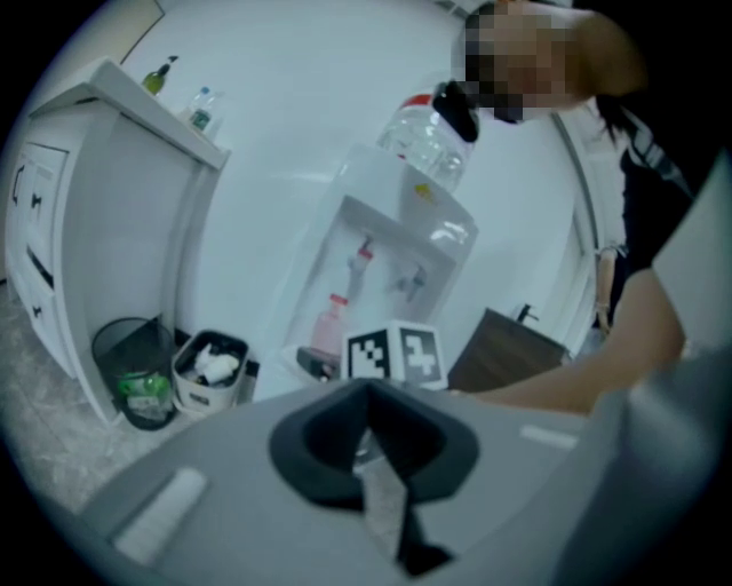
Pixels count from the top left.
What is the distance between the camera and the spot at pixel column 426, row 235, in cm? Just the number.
28.0
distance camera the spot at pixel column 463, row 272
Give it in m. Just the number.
0.750
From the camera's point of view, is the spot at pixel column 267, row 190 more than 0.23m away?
Yes
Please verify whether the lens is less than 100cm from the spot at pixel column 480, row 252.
Yes
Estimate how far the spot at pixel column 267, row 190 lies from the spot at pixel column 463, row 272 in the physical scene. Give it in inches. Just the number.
33.8
